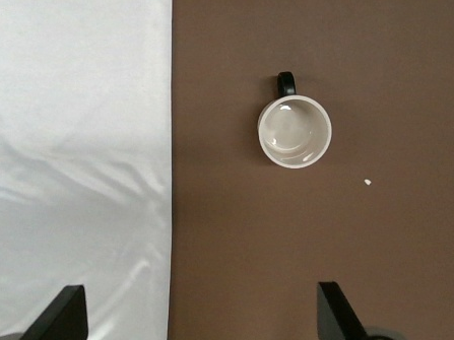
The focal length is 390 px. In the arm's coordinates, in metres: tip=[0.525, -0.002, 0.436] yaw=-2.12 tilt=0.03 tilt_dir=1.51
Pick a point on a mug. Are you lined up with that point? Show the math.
Mug: at (295, 129)
Where the gripper would land: (227, 148)
Gap right in the image ≈ 0.103 m
Gap up in the image ≈ 0.028 m
Image right, in the arm's axes = (cos(yaw), sin(yaw)) = (cos(-2.12), sin(-2.12)) = (-0.522, -0.853)
Image up, in the arm's axes = (-sin(yaw), cos(yaw)) = (0.853, -0.522)
Move = gap right × image right + gap up × image up = 0.103 × (-0.522, -0.853) + 0.028 × (0.853, -0.522) = (-0.030, -0.102) m
Goal = tip + move = (0.525, -0.002) + (-0.030, -0.102) = (0.495, -0.104) m
Length of the move = √((-0.030)² + (-0.102)²) = 0.106 m
Lined up (within 0.02 m)? 0.106 ≥ 0.02, so no
